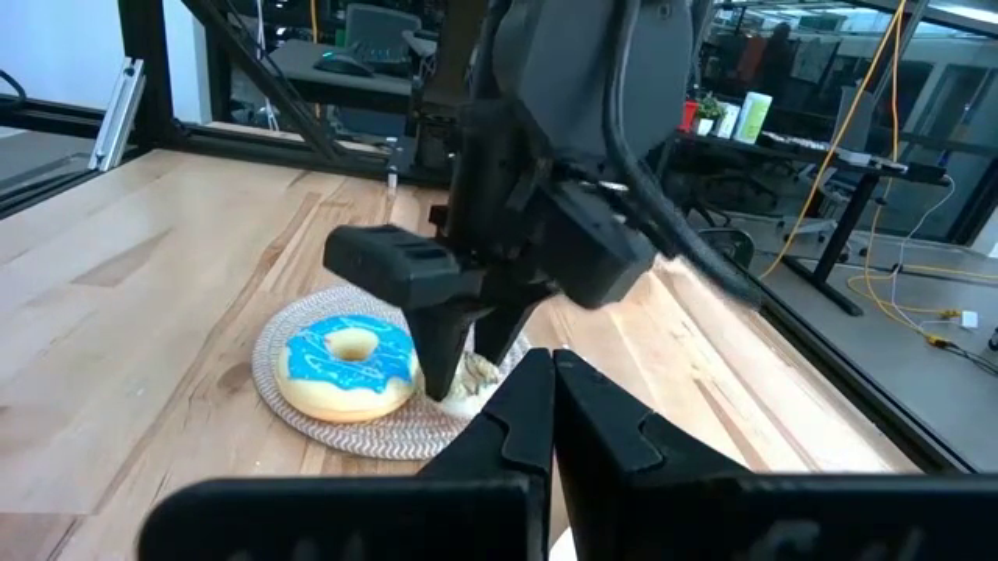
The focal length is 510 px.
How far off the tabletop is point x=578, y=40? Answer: 0.229 m
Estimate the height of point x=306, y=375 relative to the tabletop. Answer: 0.034 m
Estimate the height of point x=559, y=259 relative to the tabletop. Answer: 0.134 m
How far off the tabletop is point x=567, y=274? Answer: 0.128 m
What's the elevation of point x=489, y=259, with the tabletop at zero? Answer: 0.122 m
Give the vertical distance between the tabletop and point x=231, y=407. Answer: 0.000 m
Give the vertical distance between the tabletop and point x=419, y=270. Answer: 0.133 m
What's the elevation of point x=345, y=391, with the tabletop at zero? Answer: 0.032 m
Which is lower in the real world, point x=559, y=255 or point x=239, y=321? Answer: point x=239, y=321
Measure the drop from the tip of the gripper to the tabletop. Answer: 0.167 m
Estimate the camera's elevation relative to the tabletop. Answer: 0.232 m
